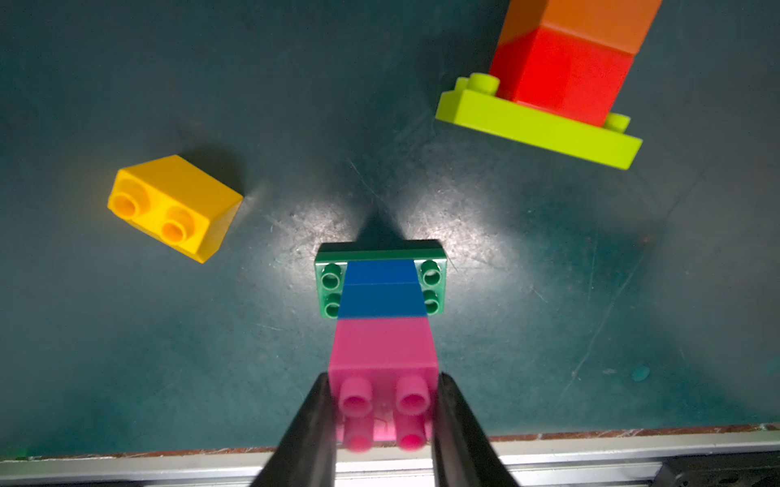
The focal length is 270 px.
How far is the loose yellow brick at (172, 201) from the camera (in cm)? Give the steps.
True size ≈ 2.8 cm
Edge pixels: (153, 237), (193, 165)
Size in the image = √((193 − 153)² + (237 − 165)²) = 82 px
Depth = focal length × true size ÷ size in the image = 270 × 2.8 ÷ 82 = 9.2 cm
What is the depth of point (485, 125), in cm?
7.7
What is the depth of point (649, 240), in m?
0.119
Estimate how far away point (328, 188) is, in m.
0.110
